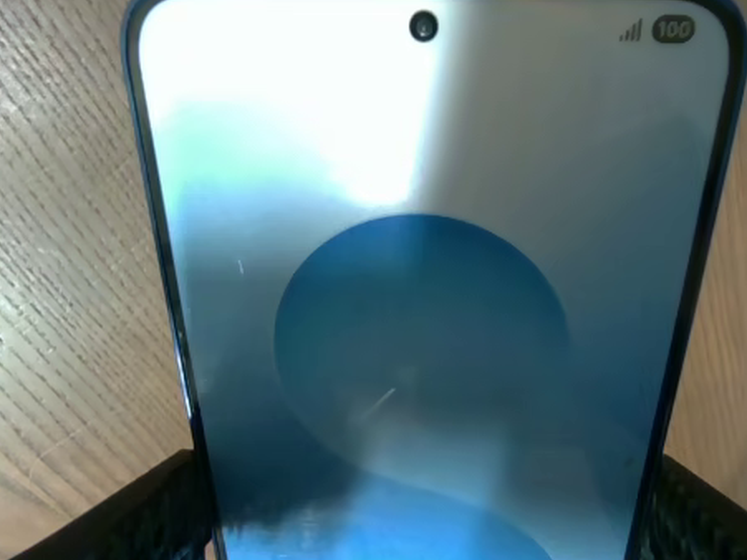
wrist image vertical delta from the gripper's centerline to the phone seen at (x=434, y=161) - up: 5.7 cm
the phone seen at (x=434, y=161) camera range - 7.0 cm
